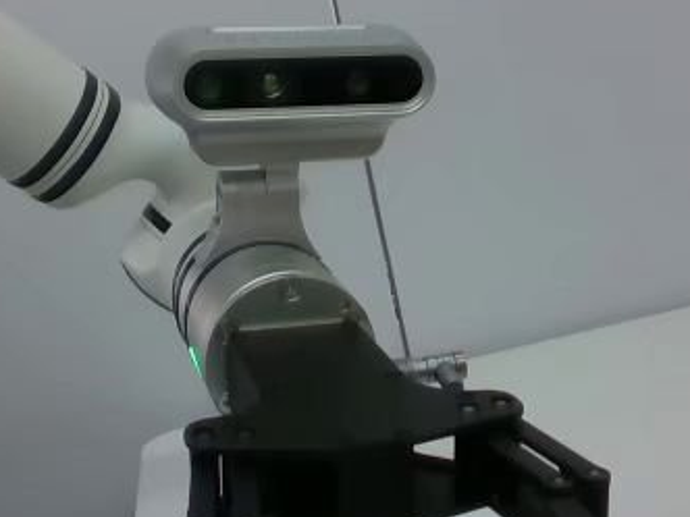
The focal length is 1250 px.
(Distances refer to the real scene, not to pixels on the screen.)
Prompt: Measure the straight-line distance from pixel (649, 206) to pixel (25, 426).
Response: 450 millimetres

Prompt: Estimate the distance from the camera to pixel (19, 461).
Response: 840 millimetres

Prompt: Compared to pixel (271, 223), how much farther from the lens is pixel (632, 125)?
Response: 400 millimetres

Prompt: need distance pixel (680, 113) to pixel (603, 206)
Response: 83 millimetres

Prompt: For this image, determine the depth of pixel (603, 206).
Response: 874 millimetres

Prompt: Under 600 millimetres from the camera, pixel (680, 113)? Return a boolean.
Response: false

